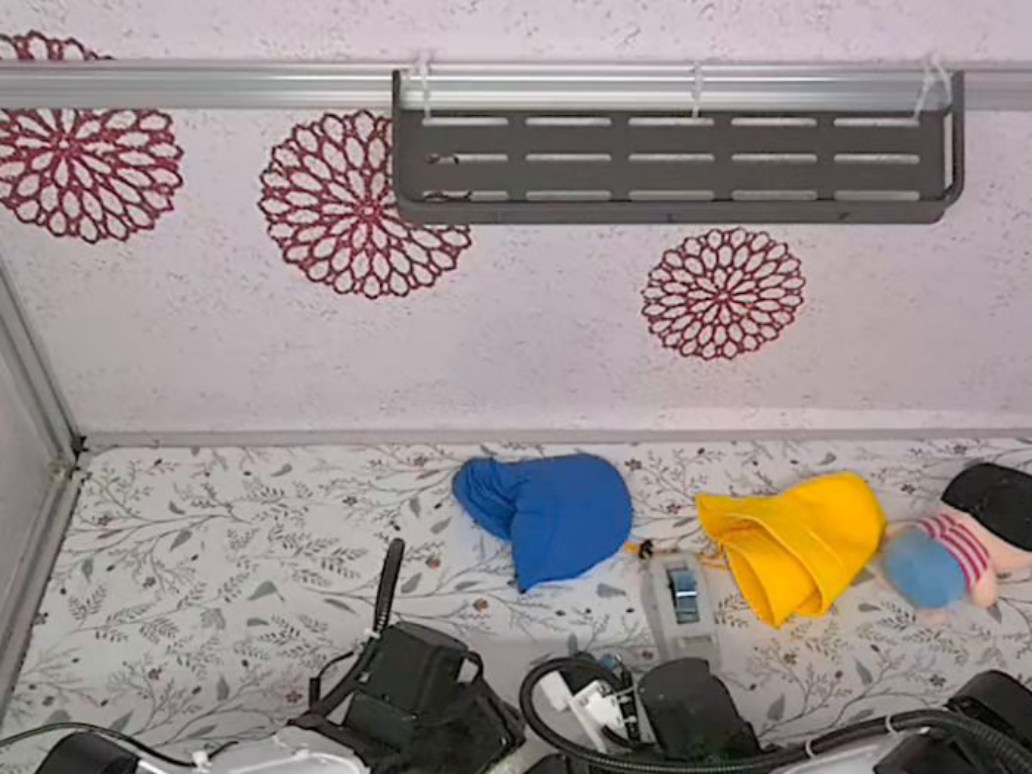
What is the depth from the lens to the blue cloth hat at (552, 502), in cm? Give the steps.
Real size ≈ 15.5 cm
Edge pixels: (487, 529), (618, 476)
Size in the image = √((618 - 487)² + (529 - 476)²) = 141 px
Focal length ≈ 1100 px
Depth = focal length × real size / size in the image = 1100 × 15.5 / 141 = 120.9 cm
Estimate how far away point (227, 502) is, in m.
1.187
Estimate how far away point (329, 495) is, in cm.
119.0
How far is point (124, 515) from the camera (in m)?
1.170
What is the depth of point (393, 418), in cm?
127.0
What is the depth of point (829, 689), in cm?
103.3
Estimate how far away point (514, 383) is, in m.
1.234
